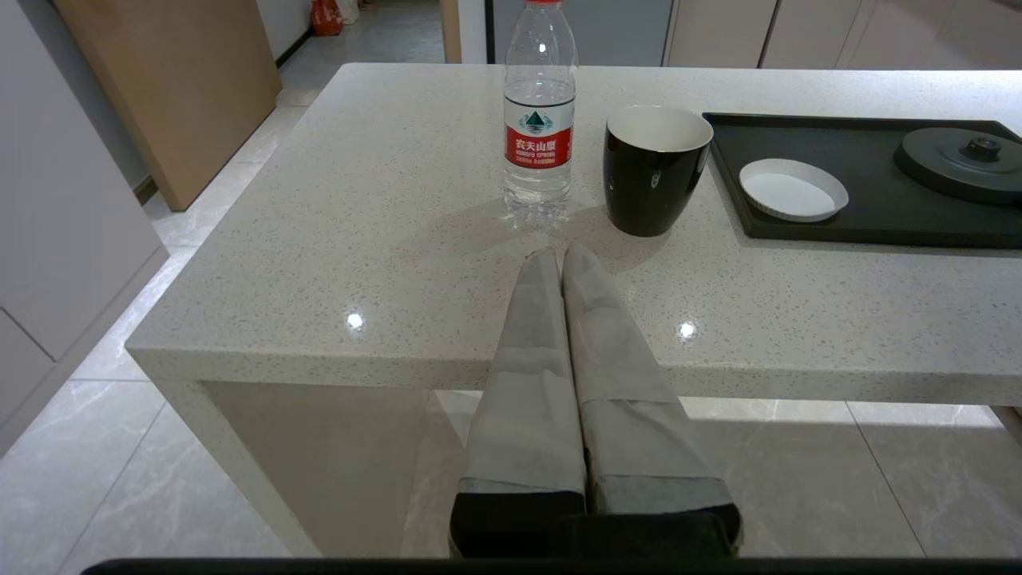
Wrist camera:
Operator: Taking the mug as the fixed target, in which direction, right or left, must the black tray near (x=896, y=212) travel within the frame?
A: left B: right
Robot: A
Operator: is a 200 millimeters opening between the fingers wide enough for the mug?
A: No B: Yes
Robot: B
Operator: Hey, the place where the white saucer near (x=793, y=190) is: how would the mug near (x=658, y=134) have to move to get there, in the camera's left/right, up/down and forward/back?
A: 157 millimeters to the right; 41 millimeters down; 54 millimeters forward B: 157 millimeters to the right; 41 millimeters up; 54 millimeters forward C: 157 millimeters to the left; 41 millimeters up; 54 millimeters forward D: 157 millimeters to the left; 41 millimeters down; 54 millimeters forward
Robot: A
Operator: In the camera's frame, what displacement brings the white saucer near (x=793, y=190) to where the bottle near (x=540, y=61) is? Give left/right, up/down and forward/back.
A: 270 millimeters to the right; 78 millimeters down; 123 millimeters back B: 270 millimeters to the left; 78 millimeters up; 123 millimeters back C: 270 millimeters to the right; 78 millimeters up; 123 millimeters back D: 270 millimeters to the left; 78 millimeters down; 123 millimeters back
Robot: B
